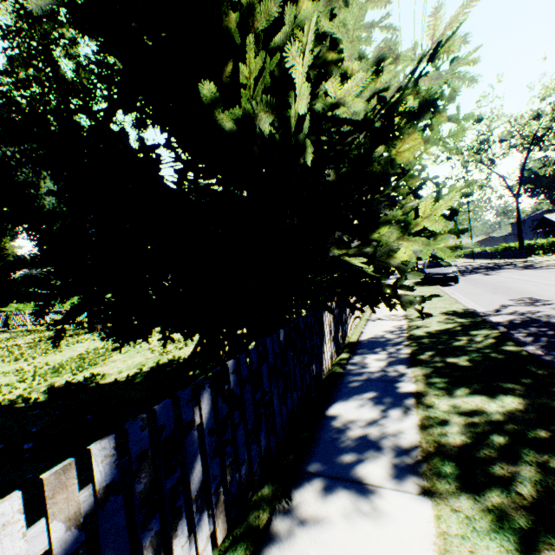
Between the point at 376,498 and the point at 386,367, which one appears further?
the point at 386,367

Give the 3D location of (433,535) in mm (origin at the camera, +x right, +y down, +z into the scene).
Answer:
(1078, 1787, 1922)

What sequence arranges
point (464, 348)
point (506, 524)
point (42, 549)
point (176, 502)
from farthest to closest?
1. point (464, 348)
2. point (506, 524)
3. point (176, 502)
4. point (42, 549)

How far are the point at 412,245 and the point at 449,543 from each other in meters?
2.59

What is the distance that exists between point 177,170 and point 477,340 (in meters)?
6.71

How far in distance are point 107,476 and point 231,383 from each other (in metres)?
1.12

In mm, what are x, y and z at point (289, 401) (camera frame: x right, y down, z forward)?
(147, 1557, 3496)

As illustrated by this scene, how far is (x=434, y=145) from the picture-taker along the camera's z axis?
2.71 meters

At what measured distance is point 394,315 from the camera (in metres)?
9.62

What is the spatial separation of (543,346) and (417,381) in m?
3.29

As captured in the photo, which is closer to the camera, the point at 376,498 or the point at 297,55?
the point at 297,55

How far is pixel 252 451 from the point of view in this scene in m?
2.61

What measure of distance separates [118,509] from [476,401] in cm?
398

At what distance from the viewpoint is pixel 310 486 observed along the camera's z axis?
2484 millimetres

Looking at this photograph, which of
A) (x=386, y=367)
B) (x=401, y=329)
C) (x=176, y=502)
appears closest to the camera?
(x=176, y=502)

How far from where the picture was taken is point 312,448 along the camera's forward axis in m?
3.00

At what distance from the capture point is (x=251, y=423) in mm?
2631

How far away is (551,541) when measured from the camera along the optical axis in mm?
1788

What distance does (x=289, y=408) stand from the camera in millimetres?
3473

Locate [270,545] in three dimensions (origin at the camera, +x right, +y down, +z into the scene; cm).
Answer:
(-5, 192, 199)

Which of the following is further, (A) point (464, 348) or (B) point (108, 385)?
(B) point (108, 385)

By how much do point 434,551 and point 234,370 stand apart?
1.83 meters

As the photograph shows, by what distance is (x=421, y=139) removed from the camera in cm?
274
